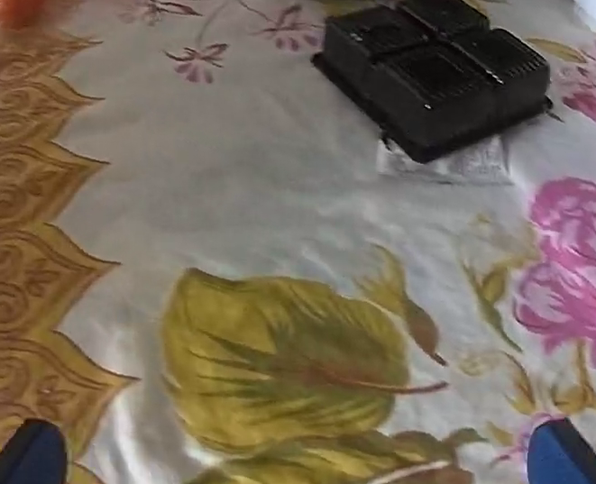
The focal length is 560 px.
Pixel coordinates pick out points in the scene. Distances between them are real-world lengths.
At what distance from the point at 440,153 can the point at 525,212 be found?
2.25 inches

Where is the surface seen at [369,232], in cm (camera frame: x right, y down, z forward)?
(3.4, -0.5, 26.6)

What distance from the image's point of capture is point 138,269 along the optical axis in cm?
24.4

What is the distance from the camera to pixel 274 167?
0.933 ft

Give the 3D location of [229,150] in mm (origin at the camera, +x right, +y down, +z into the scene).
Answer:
(-36, -48, 287)

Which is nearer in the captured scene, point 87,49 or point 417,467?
point 417,467

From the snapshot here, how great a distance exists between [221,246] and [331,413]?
9.2 cm

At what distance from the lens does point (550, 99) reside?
0.34 m

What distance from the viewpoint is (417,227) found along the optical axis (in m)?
0.27

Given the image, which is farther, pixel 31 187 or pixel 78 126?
pixel 78 126

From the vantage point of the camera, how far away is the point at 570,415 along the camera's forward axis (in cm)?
22.1

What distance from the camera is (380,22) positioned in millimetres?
311

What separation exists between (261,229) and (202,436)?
0.334 feet

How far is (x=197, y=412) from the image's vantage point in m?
0.21

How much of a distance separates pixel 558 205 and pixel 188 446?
0.23m

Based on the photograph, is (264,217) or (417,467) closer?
(417,467)

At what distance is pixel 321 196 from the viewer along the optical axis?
0.906ft

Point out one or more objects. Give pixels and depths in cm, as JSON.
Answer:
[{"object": "floral tablecloth", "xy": [320, 208], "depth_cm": 27.2}, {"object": "white printed packet", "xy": [451, 165], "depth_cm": 29.5}]
